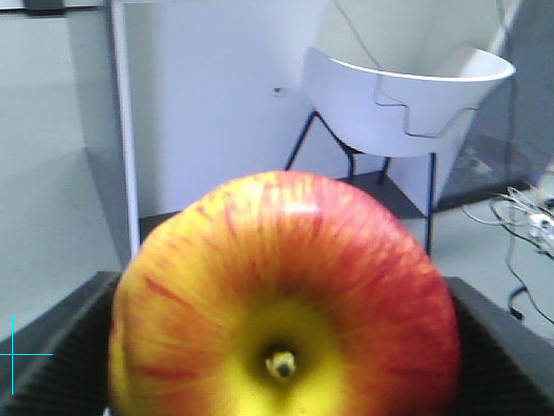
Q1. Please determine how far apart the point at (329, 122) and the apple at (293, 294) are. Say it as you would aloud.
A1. one hundred forty-nine centimetres

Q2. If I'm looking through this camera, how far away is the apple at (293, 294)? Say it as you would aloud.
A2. ten centimetres

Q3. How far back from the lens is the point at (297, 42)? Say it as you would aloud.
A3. one hundred fifty-seven centimetres

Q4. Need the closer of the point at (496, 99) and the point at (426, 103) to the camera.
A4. the point at (426, 103)

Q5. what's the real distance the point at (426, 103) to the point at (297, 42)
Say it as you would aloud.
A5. forty-six centimetres

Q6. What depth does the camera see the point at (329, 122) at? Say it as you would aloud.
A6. one hundred fifty-five centimetres

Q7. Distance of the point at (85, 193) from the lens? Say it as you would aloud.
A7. one hundred eighty-seven centimetres

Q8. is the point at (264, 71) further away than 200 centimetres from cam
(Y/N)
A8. N

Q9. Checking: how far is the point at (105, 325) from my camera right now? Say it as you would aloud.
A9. eleven centimetres

